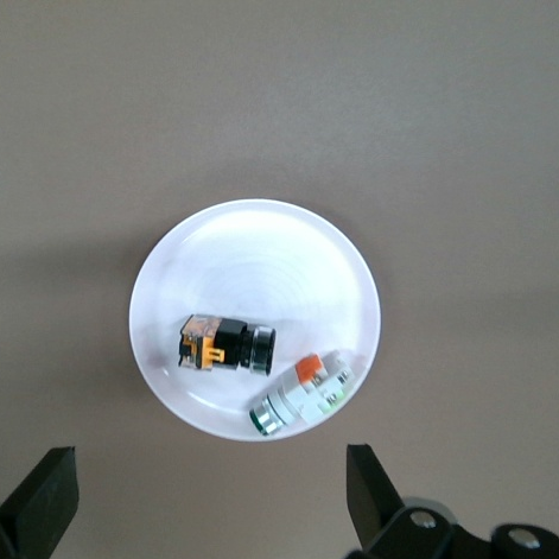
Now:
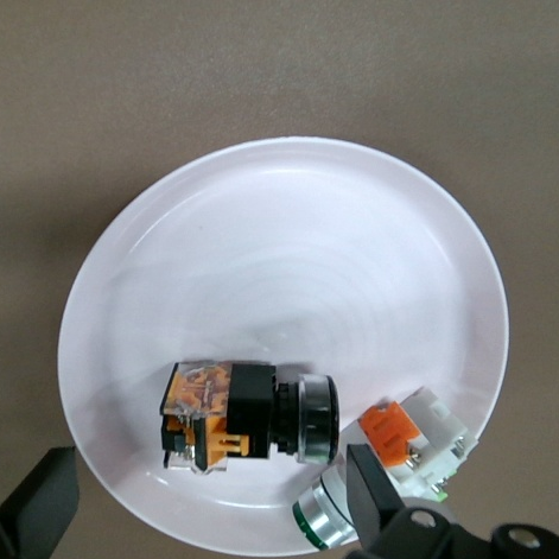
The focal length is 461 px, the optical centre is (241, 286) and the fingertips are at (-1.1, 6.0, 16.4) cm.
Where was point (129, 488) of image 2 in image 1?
[158, 384]
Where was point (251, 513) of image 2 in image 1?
[226, 415]
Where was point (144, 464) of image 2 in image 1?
[168, 373]
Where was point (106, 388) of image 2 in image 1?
[152, 325]
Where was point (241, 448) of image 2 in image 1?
[220, 357]
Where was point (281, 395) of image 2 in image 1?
[245, 333]
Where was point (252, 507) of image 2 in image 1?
[227, 411]
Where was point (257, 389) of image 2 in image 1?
[232, 328]
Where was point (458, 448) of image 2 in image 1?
[342, 377]
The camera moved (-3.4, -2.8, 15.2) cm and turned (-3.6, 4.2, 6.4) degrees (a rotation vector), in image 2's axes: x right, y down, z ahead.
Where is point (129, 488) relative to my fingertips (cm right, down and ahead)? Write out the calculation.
In image 1: (158, 384)
Lens distortion: small
Without the rotation = (158, 384) rotated by (3.6, -4.2, -6.4) degrees = (134, 366)
Shift in y = 366 - 488 = -122 px
Pixels from centre = 366 - 286 = 80 px
Depth = (focal length · move down - pixels from centre · move ahead) / shift = (461 · (-2.8) - 80 · 15.2) / (-122) = (-1290.8 - 1216) / (-122) = -2506.8 / (-122) = 20.5 cm
Right of the camera = (x - centre x) · depth / focal length = (129 - 241) · 20.5 / 461 = -5.0 cm
Down from the camera = (y - centre y) · depth / focal length = (488 - 286) · 20.5 / 461 = 9.0 cm
From the fingertips = (right, down, depth) - fingertips = (-5.0, 9.0, 20.5) - (-1.1, 6.0, 16.4) = (-3.9, 3.0, 4.1) cm
Is that point where the fingertips would close? no
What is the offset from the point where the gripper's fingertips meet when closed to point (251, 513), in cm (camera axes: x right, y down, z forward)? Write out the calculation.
In image 1: (226, 415)
Lens distortion: small
Without the rotation = (226, 415) rotated by (3.6, -4.2, -6.4) degrees = (205, 387)
Shift in y = 387 - 513 = -126 px
Pixels from centre = 387 - 286 = 101 px
Depth = (focal length · move down - pixels from centre · move ahead) / shift = (461 · (-2.8) - 101 · 15.2) / (-126) = (-1290.8 - 1535.2) / (-126) = -2826 / (-126) = 22.4 cm
Right of the camera = (x - centre x) · depth / focal length = (251 - 241) · 22.4 / 461 = 0.5 cm
Down from the camera = (y - centre y) · depth / focal length = (513 - 286) · 22.4 / 461 = 11.0 cm
From the fingertips = (right, down, depth) - fingertips = (0.5, 11.0, 22.4) - (-1.1, 6.0, 16.4) = (1.6, 5.0, 6.0) cm
Is that point where the fingertips would close? no
